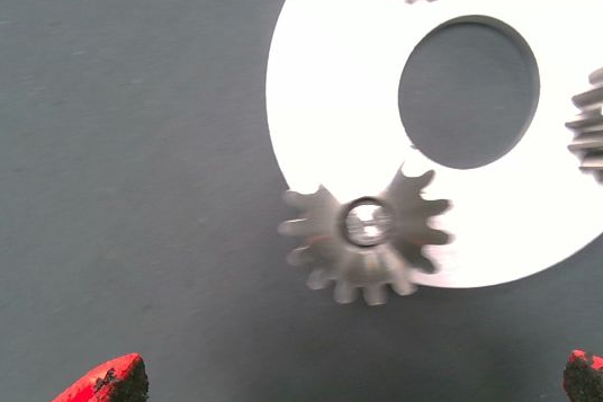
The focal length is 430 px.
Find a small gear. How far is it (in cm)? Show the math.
Pixel: (365, 242)
Endpoints: (290, 256), (435, 228)
Apparent size = √((435 − 290)² + (256 − 228)²) = 148 px
True size ≈ 4.5 cm
Distance from the camera = focal length × true size / apparent size = 430 × 4.5 / 148 = 13.1 cm
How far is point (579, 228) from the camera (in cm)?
15.5
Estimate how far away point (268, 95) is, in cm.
15.2
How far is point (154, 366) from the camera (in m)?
0.183
